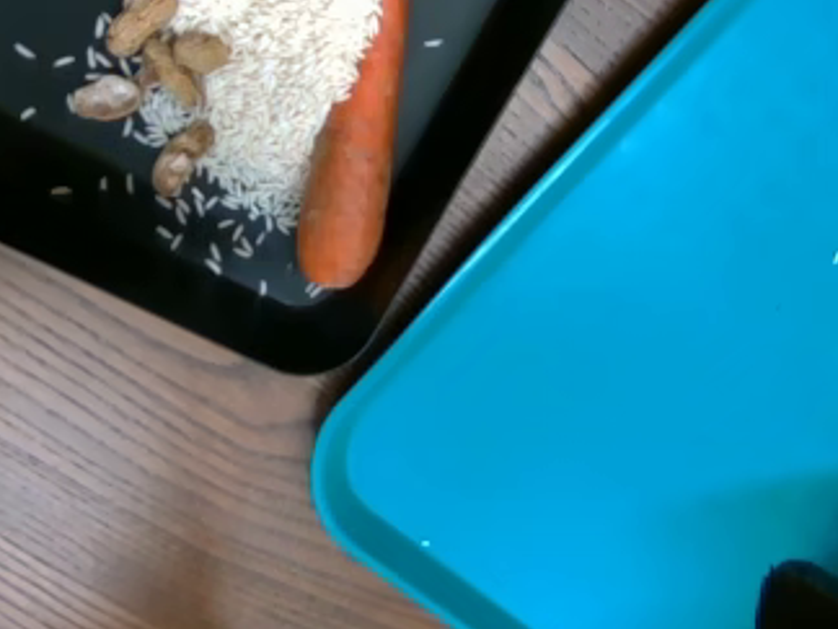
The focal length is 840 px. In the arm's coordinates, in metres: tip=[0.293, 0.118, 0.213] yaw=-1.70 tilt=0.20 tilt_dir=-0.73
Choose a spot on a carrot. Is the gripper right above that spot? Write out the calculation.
Carrot: pixel (347, 185)
Spot straight below the gripper: (291, 221)
Offset right in the picture ≈ 0.018 m
Offset up in the picture ≈ 0.014 m
Picture right, in the arm's axes = (cos(yaw), sin(yaw)) = (cos(-1.70), sin(-1.70)) = (-0.129, -0.992)
Picture up, in the arm's axes = (-sin(yaw), cos(yaw)) = (0.992, -0.129)
Move = offset right × picture right + offset up × picture up = 0.018 × (-0.129, -0.992) + 0.014 × (0.992, -0.129) = (0.012, -0.020) m
New position = tip + move = (0.293, 0.118) + (0.012, -0.020) = (0.305, 0.098) m
Distance to move = √(0.012² + (-0.020)²) = 0.023 m
Lined up (within 0.02 m)? 0.023 ≥ 0.02, so no
